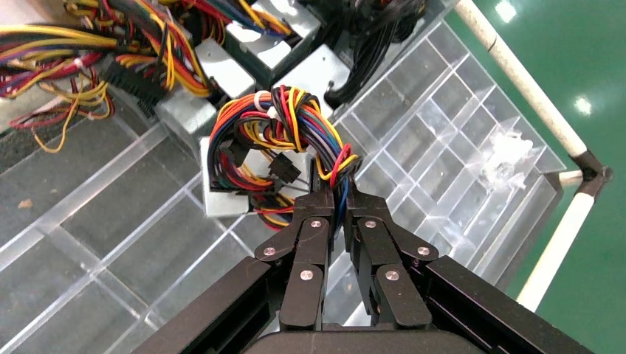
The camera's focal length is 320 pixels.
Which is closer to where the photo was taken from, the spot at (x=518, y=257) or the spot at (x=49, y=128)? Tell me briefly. The spot at (x=49, y=128) is nearer.
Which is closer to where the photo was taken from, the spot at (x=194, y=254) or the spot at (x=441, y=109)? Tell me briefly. The spot at (x=194, y=254) is nearer.
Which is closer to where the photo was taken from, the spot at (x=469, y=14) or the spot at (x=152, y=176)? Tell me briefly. The spot at (x=152, y=176) is nearer.
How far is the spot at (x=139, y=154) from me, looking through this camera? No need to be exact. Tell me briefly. Roughly 41 cm.
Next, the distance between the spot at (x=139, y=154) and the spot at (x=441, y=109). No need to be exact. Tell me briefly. It's about 49 cm.
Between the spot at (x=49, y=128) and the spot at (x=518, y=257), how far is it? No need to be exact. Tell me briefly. Straight line: 75 cm.
